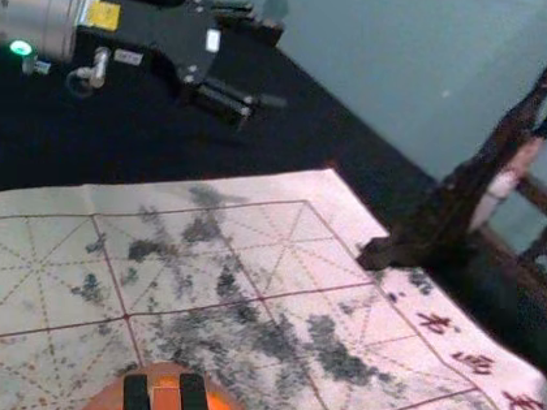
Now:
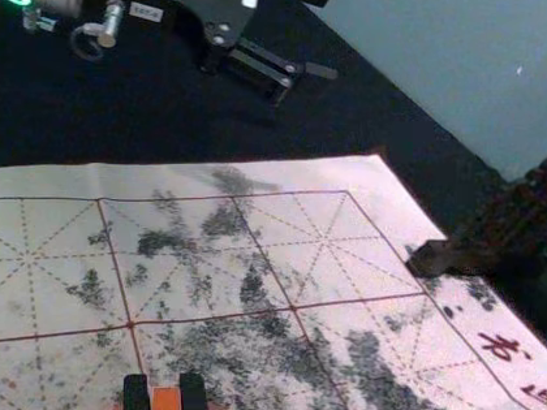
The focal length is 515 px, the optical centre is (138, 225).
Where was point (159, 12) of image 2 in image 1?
[139, 56]
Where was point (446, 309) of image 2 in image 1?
[390, 294]
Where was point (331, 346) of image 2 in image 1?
[294, 328]
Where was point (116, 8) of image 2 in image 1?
[103, 55]
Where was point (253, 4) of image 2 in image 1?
[215, 48]
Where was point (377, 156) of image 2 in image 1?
[330, 170]
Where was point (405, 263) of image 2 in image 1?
[356, 259]
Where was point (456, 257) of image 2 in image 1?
[396, 251]
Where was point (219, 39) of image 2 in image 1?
[189, 78]
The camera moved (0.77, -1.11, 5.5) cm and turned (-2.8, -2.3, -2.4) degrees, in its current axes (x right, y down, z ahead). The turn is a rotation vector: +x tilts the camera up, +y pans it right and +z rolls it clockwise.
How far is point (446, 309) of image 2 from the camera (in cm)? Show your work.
In image 1: (390, 294)
Lens distortion: small
Corrected for the turn = (390, 294) rotated by (2.8, 2.3, 2.4) degrees = (412, 281)
Disparity in x = 412 − 446 = -34 px
Pixels from centre = 412 − 138 = 274 px
Depth = (focal length × move right − pixels from centre × move ahead) / disparity = (515 × 0.77 − 274 × 5.5) / (-34) = (396.55 − 1507) / (-34) = -1110.45 / (-34) = 32.7 cm
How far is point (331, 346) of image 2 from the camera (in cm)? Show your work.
In image 1: (294, 328)
Lens distortion: small
Corrected for the turn = (294, 328) rotated by (2.8, 2.3, 2.4) degrees = (311, 310)
Disparity in y = 310 − 346 = -36 px
Pixels from centre = 310 − 225 = 85 px
Depth = (focal length × move down − pixels from centre × move ahead) / disparity = (515 × (-1.11) − 85 × 5.5) / (-36) = (-571.65 − 467.5) / (-36) = -1039.15 / (-36) = 28.9 cm
